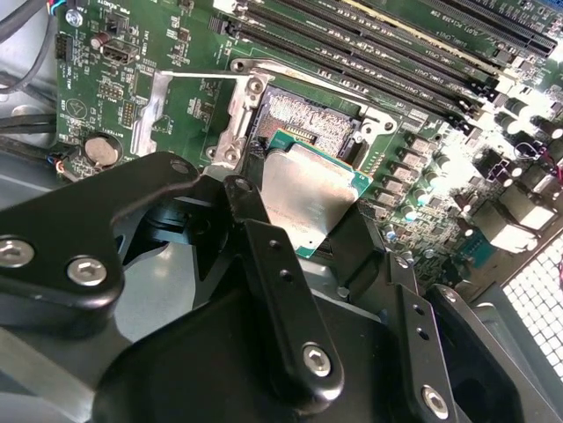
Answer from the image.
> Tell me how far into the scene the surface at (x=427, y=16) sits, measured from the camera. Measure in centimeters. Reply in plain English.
Along the camera's viewing axis, the surface at (x=427, y=16) is 17.4 cm out.
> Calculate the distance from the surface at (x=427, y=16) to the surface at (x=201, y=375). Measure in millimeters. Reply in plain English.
A string stretched from the surface at (x=427, y=16) to the surface at (x=201, y=375) would measure 191 mm.
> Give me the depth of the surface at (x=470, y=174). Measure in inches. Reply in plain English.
The z-distance from the camera to the surface at (x=470, y=174) is 9.0 in.
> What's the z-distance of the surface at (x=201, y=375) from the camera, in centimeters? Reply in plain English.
The surface at (x=201, y=375) sits 6.0 cm from the camera.
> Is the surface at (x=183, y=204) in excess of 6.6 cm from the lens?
yes
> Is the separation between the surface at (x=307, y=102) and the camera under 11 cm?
no
